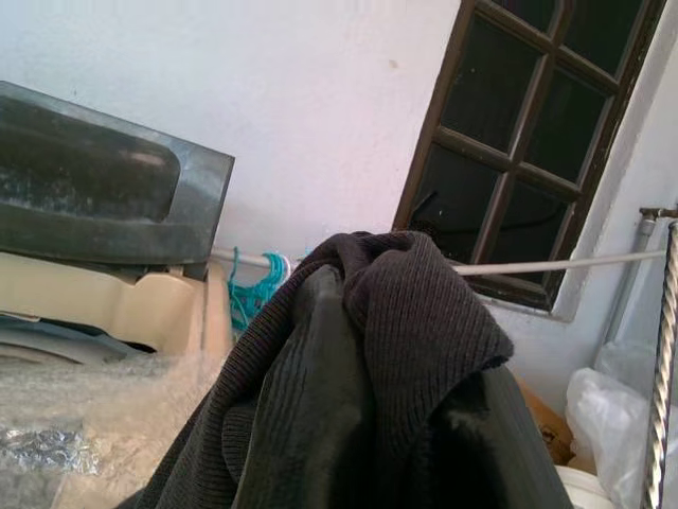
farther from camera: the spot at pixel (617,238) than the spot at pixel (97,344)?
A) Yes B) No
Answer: A
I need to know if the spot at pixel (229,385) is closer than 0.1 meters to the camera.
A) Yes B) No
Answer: A
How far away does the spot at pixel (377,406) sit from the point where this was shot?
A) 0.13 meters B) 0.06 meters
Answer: B
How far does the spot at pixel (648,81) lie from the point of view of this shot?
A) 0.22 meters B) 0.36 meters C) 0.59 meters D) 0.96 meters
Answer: D
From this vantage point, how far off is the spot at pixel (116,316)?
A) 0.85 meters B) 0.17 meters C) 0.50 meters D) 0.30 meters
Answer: C
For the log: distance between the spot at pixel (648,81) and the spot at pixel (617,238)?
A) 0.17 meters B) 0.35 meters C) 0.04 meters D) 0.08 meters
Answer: B
